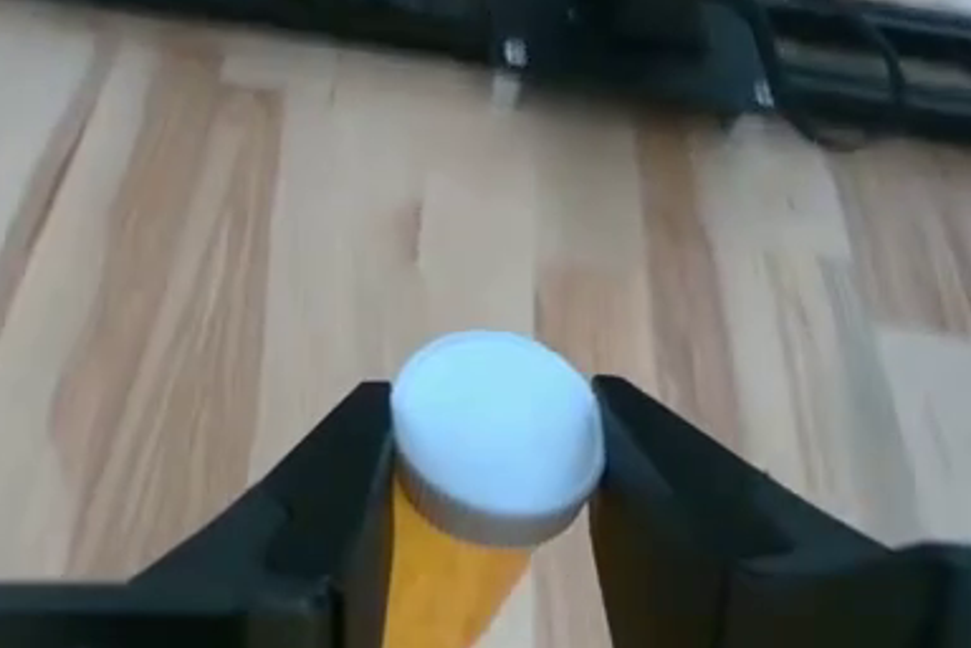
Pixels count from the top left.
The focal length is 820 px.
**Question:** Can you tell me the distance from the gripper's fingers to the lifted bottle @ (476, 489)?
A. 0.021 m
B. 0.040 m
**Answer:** A. 0.021 m

